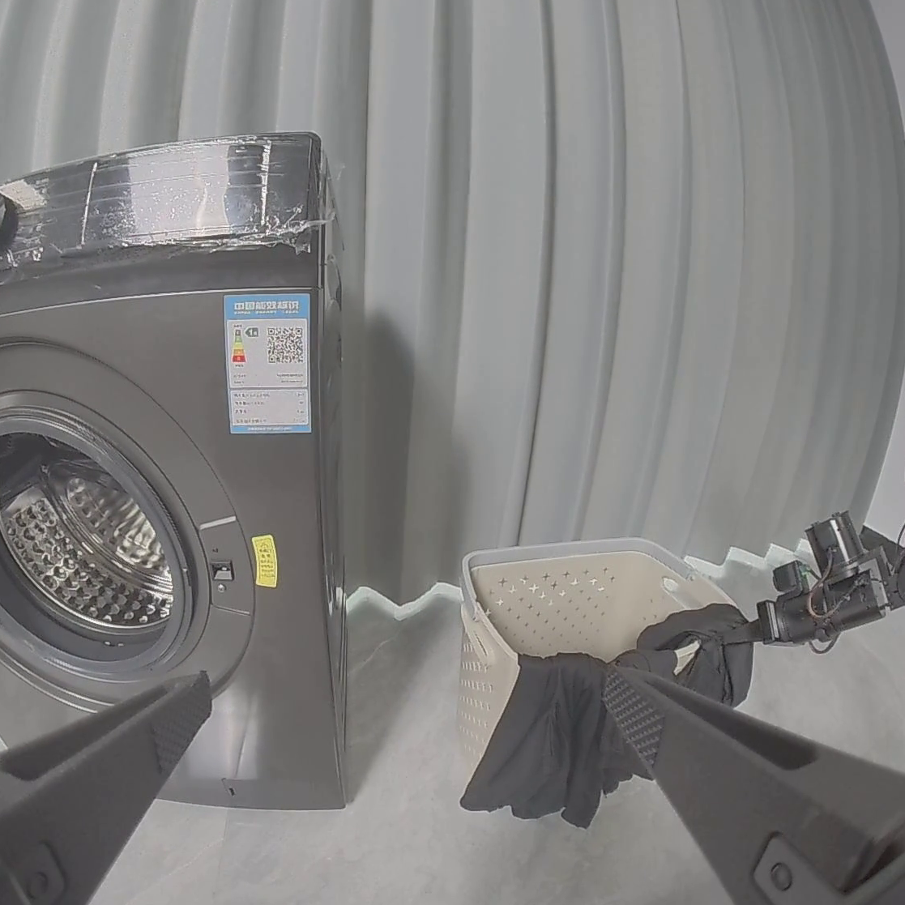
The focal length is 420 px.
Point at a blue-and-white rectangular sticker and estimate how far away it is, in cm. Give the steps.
Position in the image: (270, 361)
Opposite edges: (267, 294), (269, 435)
Size in the image = √((269 − 267)² + (435 − 294)²) = 141 px
True size ≈ 11.1 cm
Depth = focal length × true size ÷ size in the image = 420 × 11.1 ÷ 141 = 33.1 cm
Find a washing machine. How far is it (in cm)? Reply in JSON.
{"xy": [106, 331], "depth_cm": 29.4}
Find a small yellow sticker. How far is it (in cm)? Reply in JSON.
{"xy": [265, 560], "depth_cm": 37.2}
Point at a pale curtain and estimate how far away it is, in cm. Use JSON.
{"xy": [593, 168], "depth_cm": 75.9}
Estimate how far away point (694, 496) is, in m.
1.05
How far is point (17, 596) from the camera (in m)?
0.42
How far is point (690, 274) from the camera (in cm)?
89.7
